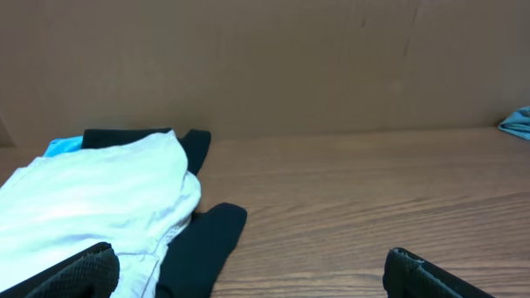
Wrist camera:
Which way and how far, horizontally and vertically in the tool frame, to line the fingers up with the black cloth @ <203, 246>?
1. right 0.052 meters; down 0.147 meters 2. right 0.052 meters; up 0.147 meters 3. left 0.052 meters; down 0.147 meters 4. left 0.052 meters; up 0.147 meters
3.
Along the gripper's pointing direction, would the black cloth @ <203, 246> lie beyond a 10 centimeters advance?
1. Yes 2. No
1.
